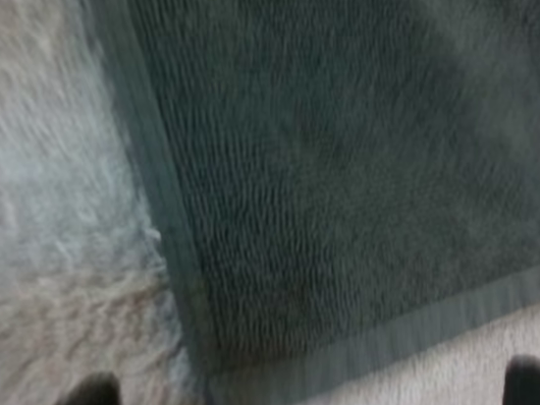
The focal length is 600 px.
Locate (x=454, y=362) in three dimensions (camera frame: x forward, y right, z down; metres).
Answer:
(0.214, 0.066, 0.058)

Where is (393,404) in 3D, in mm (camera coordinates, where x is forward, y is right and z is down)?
(198, 41, 67)

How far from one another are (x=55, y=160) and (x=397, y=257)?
11.2cm

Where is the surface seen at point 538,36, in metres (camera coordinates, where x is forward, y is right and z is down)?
(0.231, 0.103, -0.064)

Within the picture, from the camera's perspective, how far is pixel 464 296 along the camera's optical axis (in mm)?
216

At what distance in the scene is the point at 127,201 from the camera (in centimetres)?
14.7

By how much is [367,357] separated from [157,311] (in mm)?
75

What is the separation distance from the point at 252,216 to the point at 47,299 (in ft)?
0.187

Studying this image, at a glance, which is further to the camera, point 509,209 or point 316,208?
point 509,209

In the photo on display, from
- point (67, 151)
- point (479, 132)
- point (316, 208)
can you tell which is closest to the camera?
point (67, 151)

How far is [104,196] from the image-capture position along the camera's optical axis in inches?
5.66

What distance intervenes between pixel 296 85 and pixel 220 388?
0.087 meters

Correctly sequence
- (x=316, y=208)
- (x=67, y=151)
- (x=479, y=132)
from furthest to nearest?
1. (x=479, y=132)
2. (x=316, y=208)
3. (x=67, y=151)

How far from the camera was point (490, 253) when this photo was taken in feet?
0.729

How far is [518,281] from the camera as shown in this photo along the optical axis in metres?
0.232

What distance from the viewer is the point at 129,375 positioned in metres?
0.148

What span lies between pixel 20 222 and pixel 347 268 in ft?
0.314

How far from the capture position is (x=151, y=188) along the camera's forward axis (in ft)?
0.495

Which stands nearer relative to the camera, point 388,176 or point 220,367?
point 220,367

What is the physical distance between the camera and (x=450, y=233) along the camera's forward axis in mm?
210

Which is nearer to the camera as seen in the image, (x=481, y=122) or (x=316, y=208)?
(x=316, y=208)

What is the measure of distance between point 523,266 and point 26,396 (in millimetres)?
184

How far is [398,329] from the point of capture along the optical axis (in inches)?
7.80
